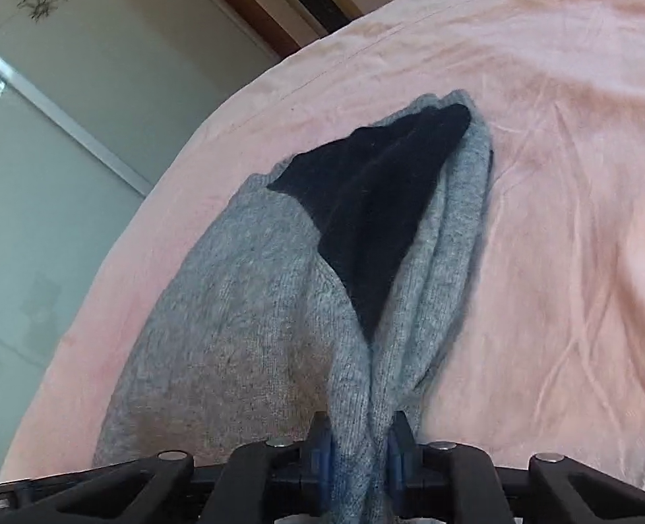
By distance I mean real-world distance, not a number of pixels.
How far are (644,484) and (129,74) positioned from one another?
1253 mm

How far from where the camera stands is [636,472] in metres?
0.100

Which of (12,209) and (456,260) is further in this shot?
(12,209)

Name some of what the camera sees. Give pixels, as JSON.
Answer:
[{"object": "navy panel", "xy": [381, 211]}]

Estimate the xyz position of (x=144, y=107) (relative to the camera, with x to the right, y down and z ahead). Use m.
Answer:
(-0.433, -0.381, 1.101)

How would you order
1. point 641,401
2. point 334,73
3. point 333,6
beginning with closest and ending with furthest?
point 641,401 → point 334,73 → point 333,6

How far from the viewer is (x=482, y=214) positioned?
0.203 meters

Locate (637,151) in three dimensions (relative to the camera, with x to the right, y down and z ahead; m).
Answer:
(0.123, -0.047, 0.163)

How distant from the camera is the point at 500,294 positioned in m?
0.170

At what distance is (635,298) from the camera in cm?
13.1

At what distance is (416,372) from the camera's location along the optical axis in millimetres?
157

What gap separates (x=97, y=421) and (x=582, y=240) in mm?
376

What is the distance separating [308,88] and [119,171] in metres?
0.640

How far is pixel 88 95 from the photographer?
0.995 m

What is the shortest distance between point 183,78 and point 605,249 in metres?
1.257

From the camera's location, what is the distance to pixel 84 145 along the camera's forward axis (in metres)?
0.947

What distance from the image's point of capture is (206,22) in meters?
1.312

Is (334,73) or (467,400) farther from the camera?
(334,73)
